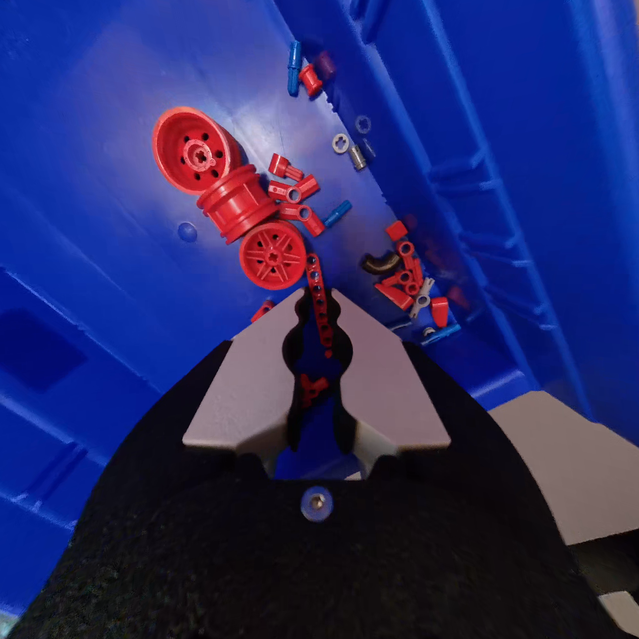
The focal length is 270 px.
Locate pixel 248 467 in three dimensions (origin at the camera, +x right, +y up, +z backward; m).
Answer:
(-0.016, -0.032, -0.059)

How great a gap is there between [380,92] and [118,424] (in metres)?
0.19

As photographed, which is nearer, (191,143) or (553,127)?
(553,127)

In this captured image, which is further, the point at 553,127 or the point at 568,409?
the point at 568,409

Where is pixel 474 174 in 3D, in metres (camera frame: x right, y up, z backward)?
(0.041, 0.038, -0.071)

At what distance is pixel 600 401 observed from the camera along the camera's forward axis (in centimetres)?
8.3

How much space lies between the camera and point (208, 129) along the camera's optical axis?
108mm

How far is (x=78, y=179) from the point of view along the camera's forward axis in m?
0.13

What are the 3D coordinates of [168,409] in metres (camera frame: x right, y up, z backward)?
(-0.041, -0.024, -0.072)

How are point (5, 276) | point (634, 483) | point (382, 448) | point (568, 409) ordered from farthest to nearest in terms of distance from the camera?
1. point (634, 483)
2. point (568, 409)
3. point (5, 276)
4. point (382, 448)

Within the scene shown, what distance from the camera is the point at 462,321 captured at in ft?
0.48

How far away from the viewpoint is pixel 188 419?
6.9 centimetres

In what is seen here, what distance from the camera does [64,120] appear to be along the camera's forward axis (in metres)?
0.12

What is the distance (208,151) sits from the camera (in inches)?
4.37

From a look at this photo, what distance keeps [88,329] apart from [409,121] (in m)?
0.19

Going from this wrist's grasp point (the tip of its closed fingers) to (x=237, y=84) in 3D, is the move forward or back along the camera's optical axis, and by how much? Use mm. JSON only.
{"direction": "back", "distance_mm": 37}

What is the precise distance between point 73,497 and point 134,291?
0.330 feet

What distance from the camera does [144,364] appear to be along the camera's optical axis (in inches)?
6.67

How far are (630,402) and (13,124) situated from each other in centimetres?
24.9

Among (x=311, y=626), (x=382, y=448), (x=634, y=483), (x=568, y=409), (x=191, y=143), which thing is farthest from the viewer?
(x=634, y=483)

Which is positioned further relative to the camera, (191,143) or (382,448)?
(191,143)

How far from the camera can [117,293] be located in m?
0.15

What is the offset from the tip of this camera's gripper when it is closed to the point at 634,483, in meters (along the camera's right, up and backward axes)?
(0.252, -0.146, -0.062)

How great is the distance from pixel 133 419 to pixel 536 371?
8.11 inches

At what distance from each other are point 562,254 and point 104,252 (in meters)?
0.19

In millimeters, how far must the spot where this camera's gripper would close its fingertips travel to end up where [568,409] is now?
193

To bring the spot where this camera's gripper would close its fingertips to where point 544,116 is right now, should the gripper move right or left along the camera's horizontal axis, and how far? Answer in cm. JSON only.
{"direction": "right", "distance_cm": 4.0}
